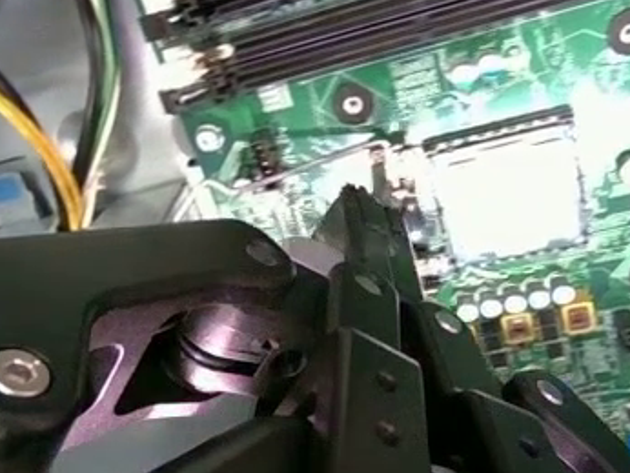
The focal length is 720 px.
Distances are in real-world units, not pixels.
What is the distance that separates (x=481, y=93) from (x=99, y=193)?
4.81 inches

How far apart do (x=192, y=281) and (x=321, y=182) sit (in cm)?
12.3

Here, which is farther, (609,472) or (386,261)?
(386,261)

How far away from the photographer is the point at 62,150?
0.747ft

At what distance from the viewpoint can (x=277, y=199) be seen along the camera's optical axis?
22.3 centimetres

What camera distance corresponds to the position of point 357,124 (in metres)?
0.211

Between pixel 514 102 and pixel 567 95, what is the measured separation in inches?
0.56

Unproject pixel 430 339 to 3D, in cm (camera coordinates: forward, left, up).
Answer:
(12.0, -1.9, -1.7)

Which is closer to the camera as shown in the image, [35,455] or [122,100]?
[35,455]

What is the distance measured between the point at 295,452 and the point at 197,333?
3.4 centimetres

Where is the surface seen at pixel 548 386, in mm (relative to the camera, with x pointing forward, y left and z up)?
(124, -41, -26)

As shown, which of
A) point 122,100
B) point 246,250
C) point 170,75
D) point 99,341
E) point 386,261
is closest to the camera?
point 99,341

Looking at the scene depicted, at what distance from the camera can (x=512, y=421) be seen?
0.321 feet

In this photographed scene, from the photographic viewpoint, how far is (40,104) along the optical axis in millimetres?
226

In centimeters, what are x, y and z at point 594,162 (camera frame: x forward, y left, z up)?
(20.7, -8.0, 2.1)

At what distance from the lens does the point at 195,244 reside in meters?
0.107

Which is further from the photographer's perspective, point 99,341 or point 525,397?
point 525,397

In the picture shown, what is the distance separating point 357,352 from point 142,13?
14.1cm

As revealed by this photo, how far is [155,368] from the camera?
110 millimetres

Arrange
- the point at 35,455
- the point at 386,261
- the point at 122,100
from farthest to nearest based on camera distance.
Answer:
the point at 122,100 > the point at 386,261 > the point at 35,455

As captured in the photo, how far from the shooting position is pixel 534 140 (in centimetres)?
20.3

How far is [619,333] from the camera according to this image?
233 mm
